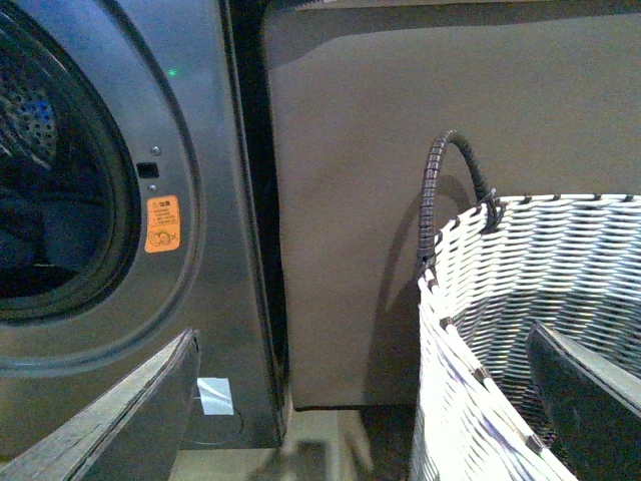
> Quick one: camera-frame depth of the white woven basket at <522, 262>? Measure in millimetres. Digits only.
432
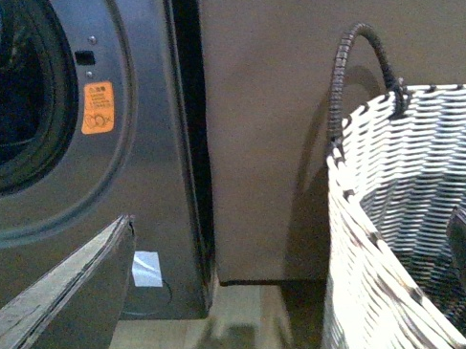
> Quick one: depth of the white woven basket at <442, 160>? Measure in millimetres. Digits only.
463
